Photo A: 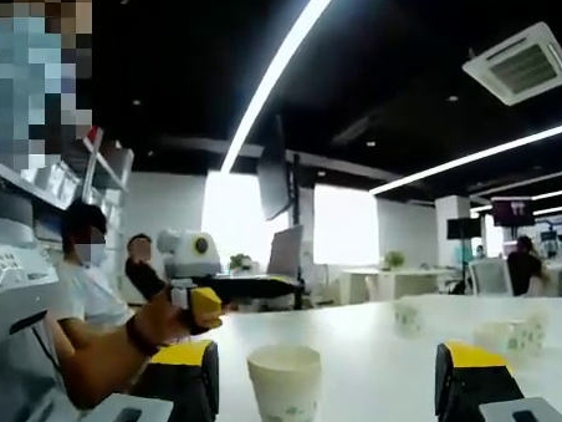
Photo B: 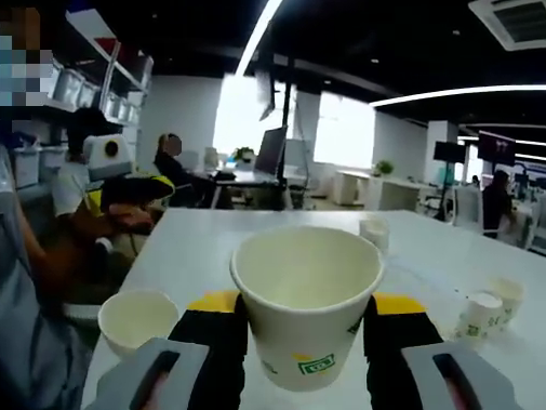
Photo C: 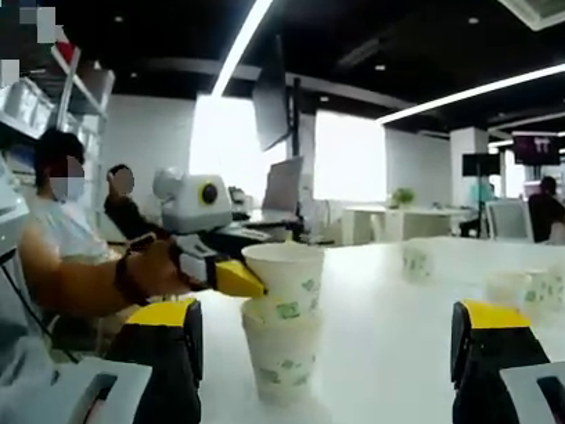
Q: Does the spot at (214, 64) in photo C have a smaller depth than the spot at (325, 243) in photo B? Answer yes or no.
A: No
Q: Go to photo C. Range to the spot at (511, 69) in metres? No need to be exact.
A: 3.0 m
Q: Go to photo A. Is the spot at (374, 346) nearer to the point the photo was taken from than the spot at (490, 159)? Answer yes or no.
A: Yes
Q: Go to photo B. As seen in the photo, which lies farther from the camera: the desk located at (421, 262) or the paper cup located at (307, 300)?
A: The desk
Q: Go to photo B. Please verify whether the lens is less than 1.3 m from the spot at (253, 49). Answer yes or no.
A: No
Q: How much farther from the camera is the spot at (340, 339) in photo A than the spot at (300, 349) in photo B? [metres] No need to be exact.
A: 0.5 m
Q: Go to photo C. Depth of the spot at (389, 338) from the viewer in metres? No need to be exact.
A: 0.4 m
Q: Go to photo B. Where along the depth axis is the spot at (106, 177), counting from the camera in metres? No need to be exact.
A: 0.3 m
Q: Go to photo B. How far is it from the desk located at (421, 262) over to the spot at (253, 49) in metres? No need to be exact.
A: 3.6 m
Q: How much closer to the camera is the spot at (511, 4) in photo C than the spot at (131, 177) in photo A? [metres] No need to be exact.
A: 3.3 m
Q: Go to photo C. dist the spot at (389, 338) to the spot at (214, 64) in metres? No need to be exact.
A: 4.2 m
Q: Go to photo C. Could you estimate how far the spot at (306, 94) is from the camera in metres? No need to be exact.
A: 5.1 m
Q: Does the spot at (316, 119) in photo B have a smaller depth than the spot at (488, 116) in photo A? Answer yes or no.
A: No
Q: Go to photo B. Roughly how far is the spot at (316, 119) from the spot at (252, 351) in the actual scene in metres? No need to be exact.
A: 5.5 m
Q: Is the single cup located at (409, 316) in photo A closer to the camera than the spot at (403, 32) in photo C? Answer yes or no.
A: Yes
